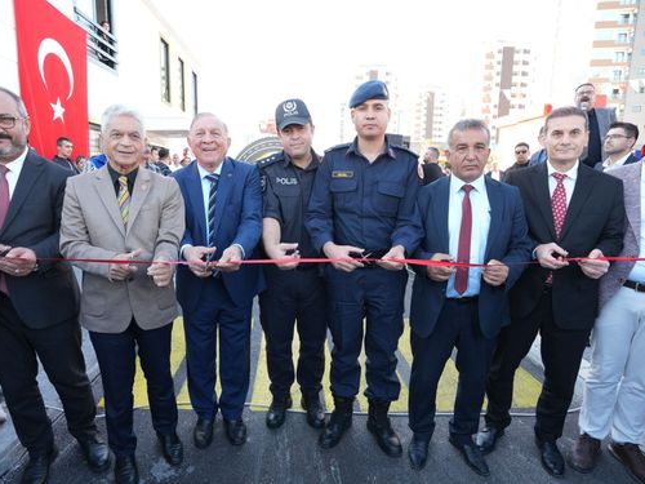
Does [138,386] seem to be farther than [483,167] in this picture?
Yes

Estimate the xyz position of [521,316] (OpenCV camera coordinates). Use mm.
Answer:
(1304, 492, 2574)

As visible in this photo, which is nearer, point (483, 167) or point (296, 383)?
point (483, 167)

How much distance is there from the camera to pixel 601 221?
2441 millimetres

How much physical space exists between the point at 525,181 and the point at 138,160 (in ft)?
8.21

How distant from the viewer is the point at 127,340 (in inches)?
90.9

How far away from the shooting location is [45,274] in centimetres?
222

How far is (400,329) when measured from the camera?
2648 millimetres

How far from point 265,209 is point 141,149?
37.3 inches

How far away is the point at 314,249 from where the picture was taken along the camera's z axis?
286cm

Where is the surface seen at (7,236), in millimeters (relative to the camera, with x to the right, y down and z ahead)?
(-1803, -29, 2099)

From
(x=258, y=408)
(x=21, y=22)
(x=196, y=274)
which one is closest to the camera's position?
(x=196, y=274)

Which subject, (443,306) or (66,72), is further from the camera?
(66,72)

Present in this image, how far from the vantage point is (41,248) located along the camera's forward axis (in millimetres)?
2112

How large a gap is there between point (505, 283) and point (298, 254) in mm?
1324

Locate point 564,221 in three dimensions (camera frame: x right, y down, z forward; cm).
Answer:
(153, -13, 251)

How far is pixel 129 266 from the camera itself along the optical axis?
2104 mm

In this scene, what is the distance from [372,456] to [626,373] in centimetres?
174

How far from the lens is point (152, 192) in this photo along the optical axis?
230 cm

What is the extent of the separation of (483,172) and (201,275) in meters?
1.91

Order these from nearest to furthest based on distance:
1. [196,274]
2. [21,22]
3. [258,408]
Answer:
[196,274], [258,408], [21,22]

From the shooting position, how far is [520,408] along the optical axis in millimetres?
3263

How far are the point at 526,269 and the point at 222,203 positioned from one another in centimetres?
209
